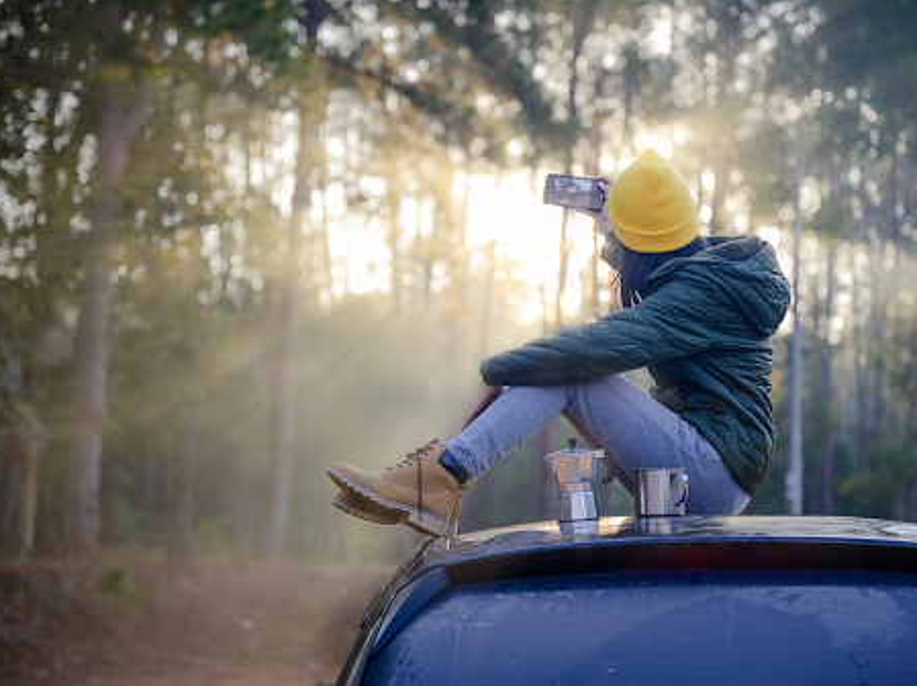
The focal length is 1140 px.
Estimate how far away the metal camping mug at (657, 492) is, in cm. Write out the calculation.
Opposite edges: (633, 492), (688, 492)
Physical size ≈ 13.3 cm
Size in the image = 688 - 633 = 55 px
Depth = focal length · physical size / size in the image = 1140 · 13.3 / 55 = 275.7 cm
